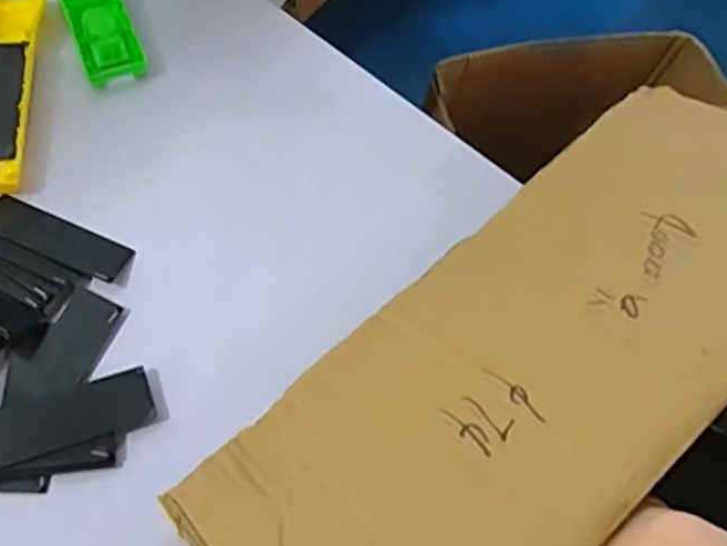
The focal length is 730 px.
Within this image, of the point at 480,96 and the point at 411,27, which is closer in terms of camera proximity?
the point at 480,96

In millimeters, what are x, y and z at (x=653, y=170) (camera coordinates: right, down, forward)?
(161, -59, 438)

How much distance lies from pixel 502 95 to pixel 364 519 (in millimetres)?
591

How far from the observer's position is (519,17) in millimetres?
1585

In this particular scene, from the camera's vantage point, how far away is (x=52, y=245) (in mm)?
447

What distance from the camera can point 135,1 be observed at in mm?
510

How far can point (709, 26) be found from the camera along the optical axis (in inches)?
62.42

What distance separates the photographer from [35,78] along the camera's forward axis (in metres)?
0.471

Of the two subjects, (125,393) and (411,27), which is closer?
(125,393)

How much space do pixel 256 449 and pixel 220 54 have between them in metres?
0.280

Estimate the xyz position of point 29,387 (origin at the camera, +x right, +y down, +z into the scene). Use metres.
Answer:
(-0.184, 0.063, 0.388)

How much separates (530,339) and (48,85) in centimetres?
35.0

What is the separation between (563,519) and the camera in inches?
12.67

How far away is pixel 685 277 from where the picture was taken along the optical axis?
15.33 inches

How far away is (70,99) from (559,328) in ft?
1.124

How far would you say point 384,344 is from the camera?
0.390 metres

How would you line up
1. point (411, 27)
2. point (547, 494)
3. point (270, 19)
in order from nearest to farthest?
point (547, 494) → point (270, 19) → point (411, 27)

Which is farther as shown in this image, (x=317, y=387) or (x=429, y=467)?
(x=317, y=387)

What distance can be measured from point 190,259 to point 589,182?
0.239m

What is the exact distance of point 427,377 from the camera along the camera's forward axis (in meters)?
0.373

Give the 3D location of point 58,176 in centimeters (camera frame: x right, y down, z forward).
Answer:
(-20.0, -6.3, 45.6)

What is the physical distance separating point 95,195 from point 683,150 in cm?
35.5

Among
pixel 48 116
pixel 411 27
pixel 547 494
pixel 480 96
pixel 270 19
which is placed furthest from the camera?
pixel 411 27
